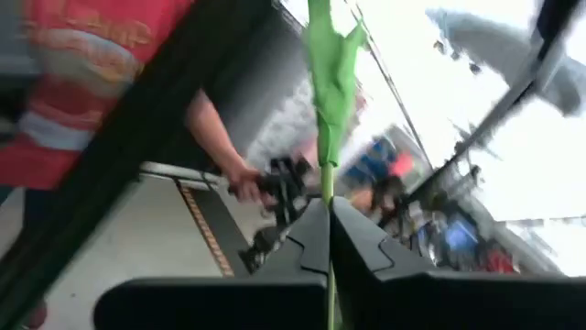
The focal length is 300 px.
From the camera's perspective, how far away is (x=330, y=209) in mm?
95

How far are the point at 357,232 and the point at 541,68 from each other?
0.816 metres

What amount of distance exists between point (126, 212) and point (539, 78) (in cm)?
255.3

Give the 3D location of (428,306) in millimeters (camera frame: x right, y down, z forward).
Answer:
(19, 19, 40)

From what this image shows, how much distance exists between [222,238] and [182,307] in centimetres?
304.1

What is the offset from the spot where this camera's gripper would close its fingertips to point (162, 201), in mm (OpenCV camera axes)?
(-1204, 320, 2594)

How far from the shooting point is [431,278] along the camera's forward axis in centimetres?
3.9

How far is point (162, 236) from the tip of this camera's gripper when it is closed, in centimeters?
255.6

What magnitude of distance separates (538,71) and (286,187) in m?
0.650

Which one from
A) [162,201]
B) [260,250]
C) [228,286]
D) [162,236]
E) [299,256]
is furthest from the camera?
[162,201]

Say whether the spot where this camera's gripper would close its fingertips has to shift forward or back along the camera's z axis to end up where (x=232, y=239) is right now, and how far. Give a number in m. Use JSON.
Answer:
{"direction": "forward", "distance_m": 2.901}

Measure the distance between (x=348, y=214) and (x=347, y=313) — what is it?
27 millimetres

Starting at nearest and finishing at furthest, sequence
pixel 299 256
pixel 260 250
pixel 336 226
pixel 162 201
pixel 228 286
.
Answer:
1. pixel 228 286
2. pixel 299 256
3. pixel 336 226
4. pixel 260 250
5. pixel 162 201

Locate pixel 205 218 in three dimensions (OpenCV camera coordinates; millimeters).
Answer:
(-876, 545, 2971)

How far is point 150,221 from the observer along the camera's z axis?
241.2 centimetres

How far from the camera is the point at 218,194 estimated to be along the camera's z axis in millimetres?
3528

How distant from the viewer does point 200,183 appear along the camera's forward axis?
135.48 inches

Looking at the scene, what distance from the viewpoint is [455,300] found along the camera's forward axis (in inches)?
1.37

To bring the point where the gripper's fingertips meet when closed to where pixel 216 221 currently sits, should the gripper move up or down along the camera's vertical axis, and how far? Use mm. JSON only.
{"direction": "down", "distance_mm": 571}

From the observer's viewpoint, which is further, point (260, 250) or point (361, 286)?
point (260, 250)

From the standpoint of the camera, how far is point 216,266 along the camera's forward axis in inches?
100.24

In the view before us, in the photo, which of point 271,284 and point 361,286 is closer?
point 271,284

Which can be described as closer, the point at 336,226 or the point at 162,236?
the point at 336,226

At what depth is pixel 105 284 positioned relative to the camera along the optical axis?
1749 millimetres

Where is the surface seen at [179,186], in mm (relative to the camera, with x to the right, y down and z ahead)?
(-1177, 232, 3083)

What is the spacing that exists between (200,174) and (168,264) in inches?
57.61

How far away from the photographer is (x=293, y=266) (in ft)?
0.200
